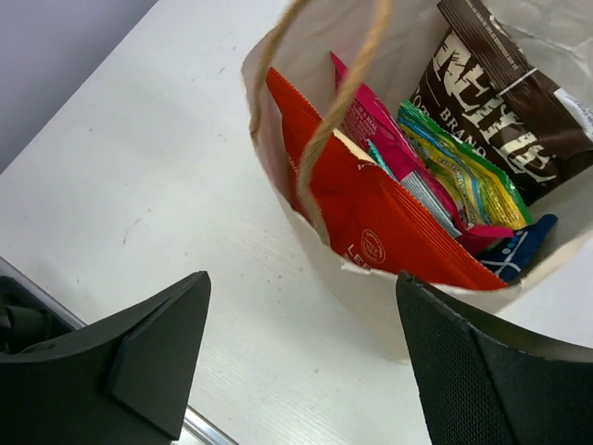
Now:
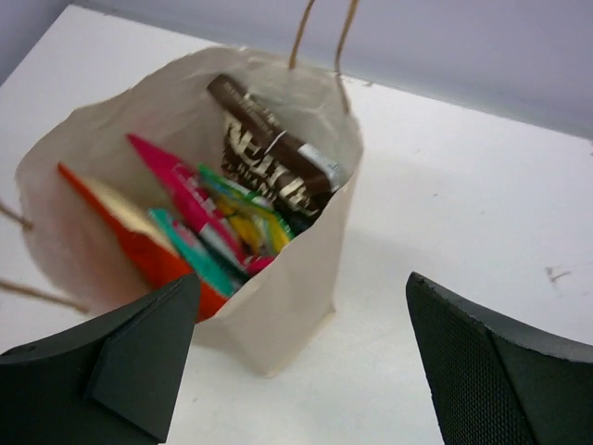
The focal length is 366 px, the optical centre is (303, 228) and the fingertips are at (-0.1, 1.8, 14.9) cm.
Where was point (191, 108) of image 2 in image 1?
[402, 32]
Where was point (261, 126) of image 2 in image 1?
[506, 58]
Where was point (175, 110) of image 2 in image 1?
[387, 30]
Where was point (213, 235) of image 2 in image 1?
[423, 187]
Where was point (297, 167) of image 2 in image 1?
[541, 117]
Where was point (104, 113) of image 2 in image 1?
[328, 14]
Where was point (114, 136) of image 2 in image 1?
[321, 49]
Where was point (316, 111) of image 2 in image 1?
[573, 49]
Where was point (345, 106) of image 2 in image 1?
out of view
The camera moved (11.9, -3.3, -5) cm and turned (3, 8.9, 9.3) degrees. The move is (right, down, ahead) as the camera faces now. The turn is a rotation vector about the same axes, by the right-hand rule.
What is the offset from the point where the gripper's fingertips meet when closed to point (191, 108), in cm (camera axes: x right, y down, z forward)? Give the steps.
Same point in image 1: (402, 32)
Lens distortion: small
Corrected for the turn = (402, 32) rotated by (-3, -8.9, -9.3) degrees = (312, 52)
Parallax in x = 312 - 191 = 121 px
Pixels from centre = 312 - 303 = 9 px
Depth = (focal length * move right - pixels from centre * move ahead) / parallax = (366 * 11.9 - 9 * (-5)) / 121 = (4355.4 - (-45)) / 121 = 4400.4 / 121 = 36.4 cm
Right of the camera ~ -11.3 cm
Down from the camera ~ -12.0 cm
Offset = (right, down, depth) - fingertips = (-11.3, -12.0, 36.4) - (-0.1, 1.8, 14.9) = (-11.2, -13.8, 21.5) cm
If I closed now, would that point be between the fingertips? no
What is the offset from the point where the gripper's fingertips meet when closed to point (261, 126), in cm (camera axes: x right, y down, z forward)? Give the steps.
Same point in image 1: (506, 58)
Lens distortion: small
Corrected for the turn = (506, 58) rotated by (-3, -8.9, -9.3) degrees = (408, 67)
Parallax in x = 408 - 261 = 147 px
Pixels from centre = 408 - 303 = 105 px
Depth = (focal length * move right - pixels from centre * move ahead) / parallax = (366 * 11.9 - 105 * (-5)) / 147 = (4355.4 - (-525)) / 147 = 4880.4 / 147 = 33.2 cm
Right of the camera = (x - centre x) * depth / focal length = (261 - 303) * 33.2 / 366 = -3.8 cm
Down from the camera = (y - centre y) * depth / focal length = (126 - 228) * 33.2 / 366 = -9.3 cm
Offset = (right, down, depth) - fingertips = (-3.8, -9.3, 33.2) - (-0.1, 1.8, 14.9) = (-3.7, -11.1, 18.3) cm
If I closed now, would that point be between the fingertips? no
